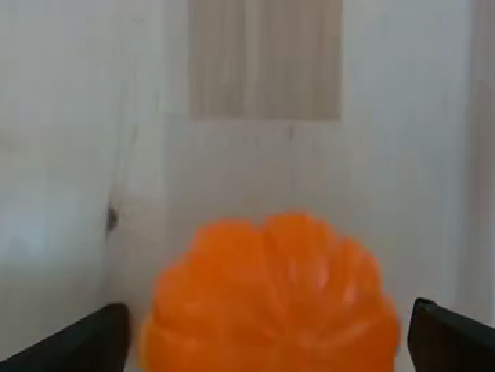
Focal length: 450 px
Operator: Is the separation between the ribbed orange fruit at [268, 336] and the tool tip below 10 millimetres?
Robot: No.
